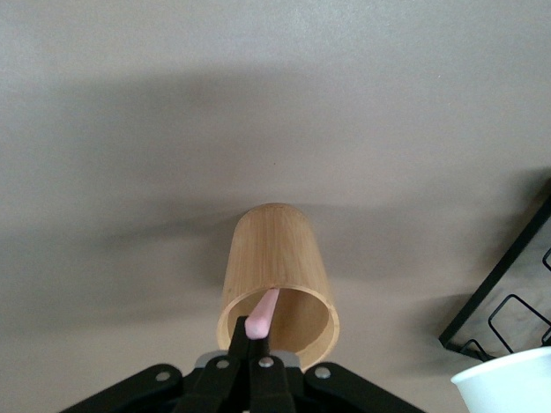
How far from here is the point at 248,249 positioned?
0.858 feet

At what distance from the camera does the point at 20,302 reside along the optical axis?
0.369 metres

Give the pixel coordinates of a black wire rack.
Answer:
[512,300]

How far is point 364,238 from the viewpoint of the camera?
344mm

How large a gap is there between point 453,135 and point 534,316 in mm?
254

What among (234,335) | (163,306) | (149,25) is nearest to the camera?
(234,335)

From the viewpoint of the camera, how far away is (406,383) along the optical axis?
17.18 inches

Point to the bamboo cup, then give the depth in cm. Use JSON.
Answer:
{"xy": [276, 274], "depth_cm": 22.2}

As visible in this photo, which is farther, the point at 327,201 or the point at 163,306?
the point at 163,306

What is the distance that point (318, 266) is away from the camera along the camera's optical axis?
258 mm

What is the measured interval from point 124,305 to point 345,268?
9.60 inches

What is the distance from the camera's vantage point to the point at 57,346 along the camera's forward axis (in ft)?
1.303

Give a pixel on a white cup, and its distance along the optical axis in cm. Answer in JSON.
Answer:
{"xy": [512, 387], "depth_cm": 27.3}

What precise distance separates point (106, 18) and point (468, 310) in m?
0.446

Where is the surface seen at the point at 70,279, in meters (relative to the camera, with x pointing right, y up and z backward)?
(-0.217, -0.077, -0.358)

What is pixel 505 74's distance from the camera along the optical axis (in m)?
0.280

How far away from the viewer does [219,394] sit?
0.097m

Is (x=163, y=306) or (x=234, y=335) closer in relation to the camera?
(x=234, y=335)

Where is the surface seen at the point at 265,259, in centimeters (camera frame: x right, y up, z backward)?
(-0.7, -3.7, -24.0)

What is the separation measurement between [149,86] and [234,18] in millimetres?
88

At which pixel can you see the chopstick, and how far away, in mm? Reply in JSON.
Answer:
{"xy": [262, 314], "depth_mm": 158}
